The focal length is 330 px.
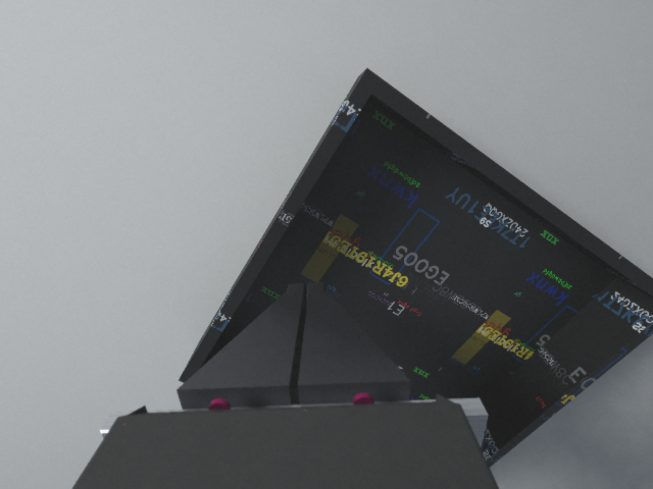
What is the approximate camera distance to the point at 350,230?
0.566 feet

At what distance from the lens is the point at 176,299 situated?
0.627 ft

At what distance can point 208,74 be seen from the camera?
0.484 ft

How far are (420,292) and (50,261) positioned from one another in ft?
0.674

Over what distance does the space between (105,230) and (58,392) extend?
0.128 meters

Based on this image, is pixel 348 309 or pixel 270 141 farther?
pixel 348 309

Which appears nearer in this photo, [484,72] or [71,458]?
[484,72]

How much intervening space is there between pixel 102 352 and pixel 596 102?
29.9cm

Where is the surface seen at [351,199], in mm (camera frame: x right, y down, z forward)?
(13, -23, 166)

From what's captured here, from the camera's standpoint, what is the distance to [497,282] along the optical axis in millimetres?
185

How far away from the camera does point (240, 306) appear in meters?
0.190

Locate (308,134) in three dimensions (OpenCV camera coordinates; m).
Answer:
(-0.008, -0.052, 0.157)

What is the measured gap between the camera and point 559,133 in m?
0.158

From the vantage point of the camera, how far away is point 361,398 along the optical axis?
0.077 metres

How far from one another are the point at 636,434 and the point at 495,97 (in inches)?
10.27

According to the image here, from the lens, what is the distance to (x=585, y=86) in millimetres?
150
